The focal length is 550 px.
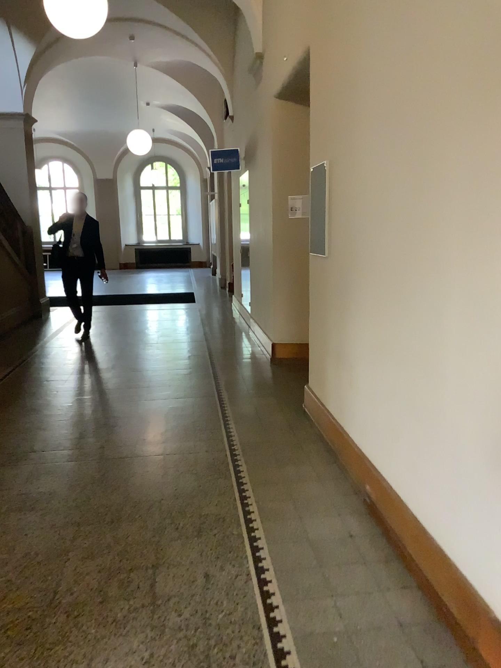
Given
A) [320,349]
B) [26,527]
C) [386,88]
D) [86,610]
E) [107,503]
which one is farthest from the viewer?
[320,349]

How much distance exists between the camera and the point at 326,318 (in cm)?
372

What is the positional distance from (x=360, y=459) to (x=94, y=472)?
1.57 meters

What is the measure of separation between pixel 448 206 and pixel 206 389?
337cm

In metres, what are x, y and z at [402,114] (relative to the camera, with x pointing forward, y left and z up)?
(2.32, -0.64, 0.89)

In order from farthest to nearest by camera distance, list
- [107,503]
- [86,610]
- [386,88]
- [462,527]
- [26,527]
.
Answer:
1. [107,503]
2. [26,527]
3. [386,88]
4. [86,610]
5. [462,527]

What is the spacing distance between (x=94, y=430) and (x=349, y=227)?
7.56ft

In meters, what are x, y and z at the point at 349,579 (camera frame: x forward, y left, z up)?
(2.27, -0.41, -1.04)

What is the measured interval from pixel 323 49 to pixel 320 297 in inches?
62.0

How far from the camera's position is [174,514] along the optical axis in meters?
2.81

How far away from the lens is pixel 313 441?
3768mm

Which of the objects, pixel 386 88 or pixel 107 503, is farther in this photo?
pixel 107 503

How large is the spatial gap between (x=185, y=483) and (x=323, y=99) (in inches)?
100

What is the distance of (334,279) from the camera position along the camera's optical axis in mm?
3484

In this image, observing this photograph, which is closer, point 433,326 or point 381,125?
point 433,326

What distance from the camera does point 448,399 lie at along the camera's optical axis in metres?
2.02

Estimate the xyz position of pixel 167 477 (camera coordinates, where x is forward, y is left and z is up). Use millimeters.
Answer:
(3229, 480, -879)

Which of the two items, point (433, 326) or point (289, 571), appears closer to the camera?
point (433, 326)

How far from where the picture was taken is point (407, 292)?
2359 mm

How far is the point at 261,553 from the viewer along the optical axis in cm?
245

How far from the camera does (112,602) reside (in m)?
2.15

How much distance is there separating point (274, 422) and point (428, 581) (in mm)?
2046

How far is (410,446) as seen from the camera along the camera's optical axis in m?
2.40
